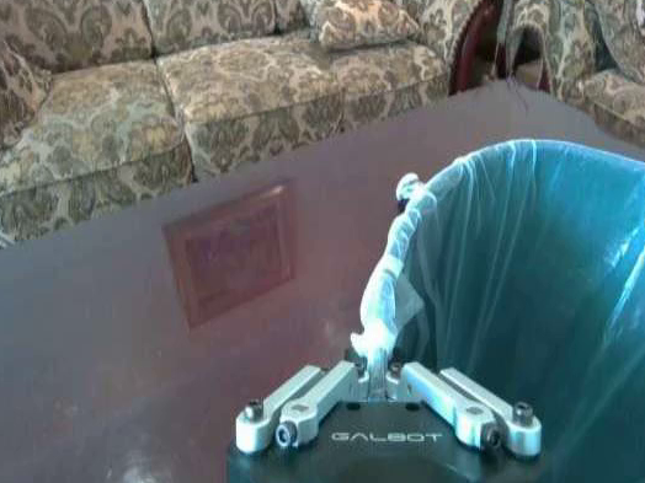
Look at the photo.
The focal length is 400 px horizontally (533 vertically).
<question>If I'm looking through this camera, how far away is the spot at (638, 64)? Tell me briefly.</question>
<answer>Its depth is about 1.4 m.</answer>
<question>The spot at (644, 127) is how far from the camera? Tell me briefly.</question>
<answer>I'd say 1.3 m.</answer>
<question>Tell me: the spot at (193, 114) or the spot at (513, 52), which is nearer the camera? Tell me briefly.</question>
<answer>I'd say the spot at (193, 114).</answer>
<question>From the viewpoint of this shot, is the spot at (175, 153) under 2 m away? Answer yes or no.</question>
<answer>Yes.</answer>
